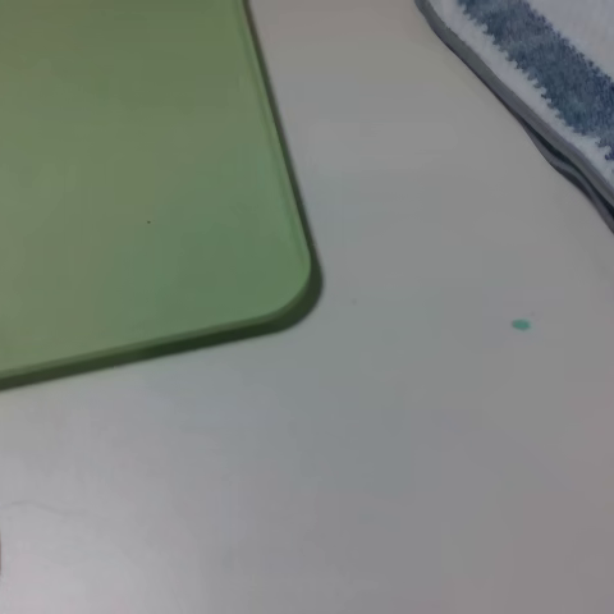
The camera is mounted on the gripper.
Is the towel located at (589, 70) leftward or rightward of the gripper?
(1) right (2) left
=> 1
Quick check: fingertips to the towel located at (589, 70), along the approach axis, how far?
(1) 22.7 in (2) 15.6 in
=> 2
